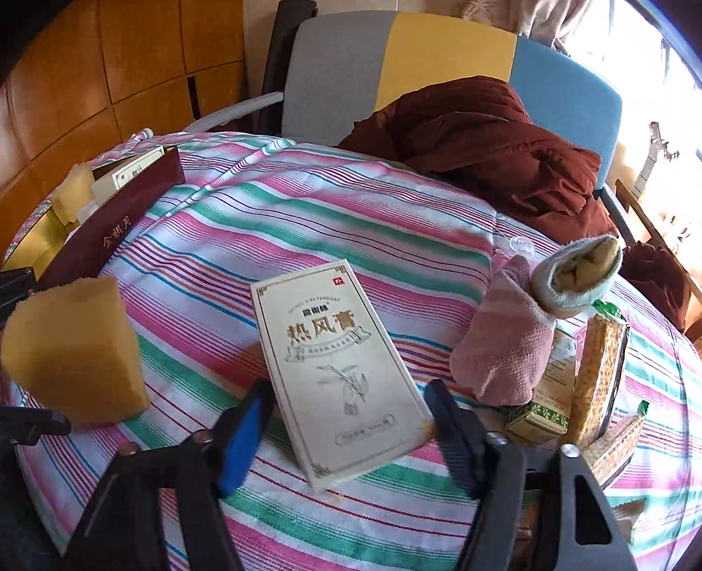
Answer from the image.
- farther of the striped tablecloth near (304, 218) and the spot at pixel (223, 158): the spot at pixel (223, 158)
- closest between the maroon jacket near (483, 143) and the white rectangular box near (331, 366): the white rectangular box
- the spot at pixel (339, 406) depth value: 9.1 centimetres
